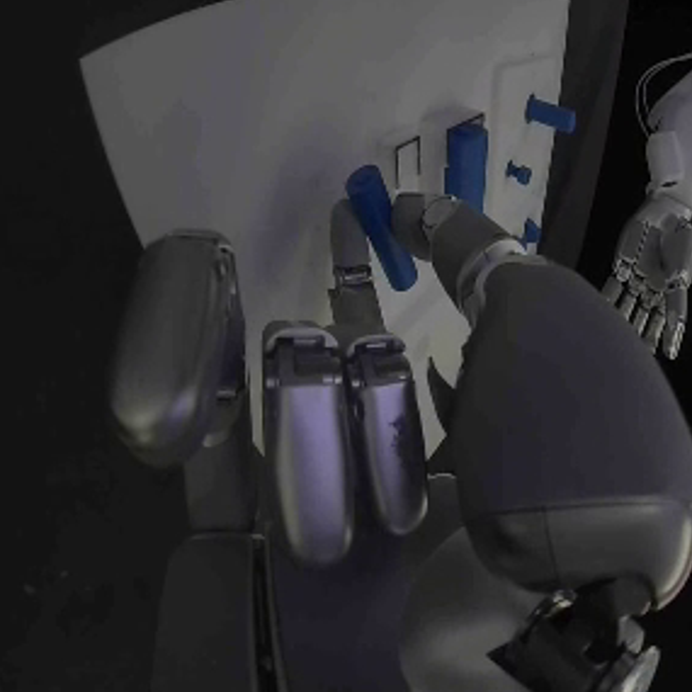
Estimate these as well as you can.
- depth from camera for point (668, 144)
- 21.0 cm.
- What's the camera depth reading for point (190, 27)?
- 8.6 cm.
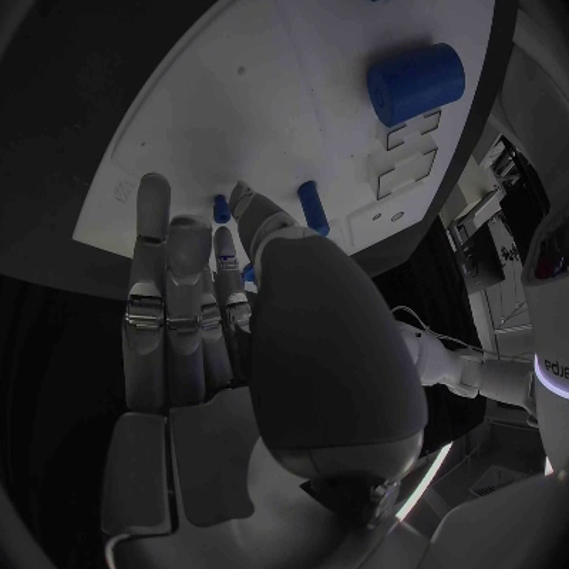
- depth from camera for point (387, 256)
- 50.8 cm.
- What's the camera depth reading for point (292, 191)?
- 15.2 cm.
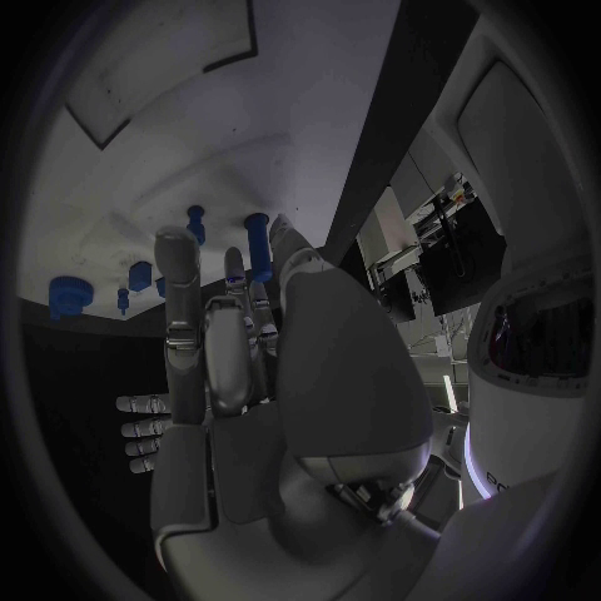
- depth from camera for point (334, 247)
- 27.6 cm.
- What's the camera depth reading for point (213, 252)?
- 15.6 cm.
